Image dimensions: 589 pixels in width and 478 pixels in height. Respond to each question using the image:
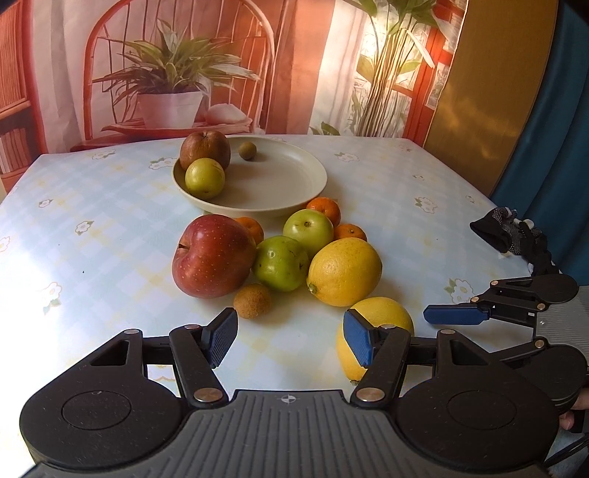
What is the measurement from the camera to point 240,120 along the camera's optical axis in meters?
0.553

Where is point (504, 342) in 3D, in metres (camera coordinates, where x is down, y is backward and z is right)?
(0.103, -0.219, 0.237)

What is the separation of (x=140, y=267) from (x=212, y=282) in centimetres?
9.5

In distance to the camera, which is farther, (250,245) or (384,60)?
(384,60)

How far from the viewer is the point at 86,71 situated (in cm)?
35.3

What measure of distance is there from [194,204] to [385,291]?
0.699 feet

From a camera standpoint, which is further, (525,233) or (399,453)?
(525,233)

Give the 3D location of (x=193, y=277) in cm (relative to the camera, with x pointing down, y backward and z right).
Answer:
(2.0, -17.9, -6.4)

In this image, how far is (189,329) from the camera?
3.83 inches

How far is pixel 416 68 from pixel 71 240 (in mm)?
806

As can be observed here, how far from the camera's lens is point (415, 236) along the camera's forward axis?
32.1 centimetres

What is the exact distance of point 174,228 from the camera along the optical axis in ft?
0.888

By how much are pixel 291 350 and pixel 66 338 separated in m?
0.186

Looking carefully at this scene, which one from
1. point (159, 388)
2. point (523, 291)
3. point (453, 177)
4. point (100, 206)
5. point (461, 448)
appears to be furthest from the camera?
point (453, 177)

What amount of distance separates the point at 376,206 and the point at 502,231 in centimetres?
21.7

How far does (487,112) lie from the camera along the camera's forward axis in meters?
0.587

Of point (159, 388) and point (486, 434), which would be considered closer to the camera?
point (486, 434)

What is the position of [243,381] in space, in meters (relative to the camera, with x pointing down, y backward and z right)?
(0.092, -0.173, -0.031)

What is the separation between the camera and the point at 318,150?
1.511 feet

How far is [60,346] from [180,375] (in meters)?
0.181

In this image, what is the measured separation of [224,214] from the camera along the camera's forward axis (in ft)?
0.895

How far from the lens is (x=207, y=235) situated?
0.181m

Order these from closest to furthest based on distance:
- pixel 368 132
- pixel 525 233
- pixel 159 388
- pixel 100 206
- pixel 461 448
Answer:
pixel 461 448 → pixel 159 388 → pixel 100 206 → pixel 525 233 → pixel 368 132
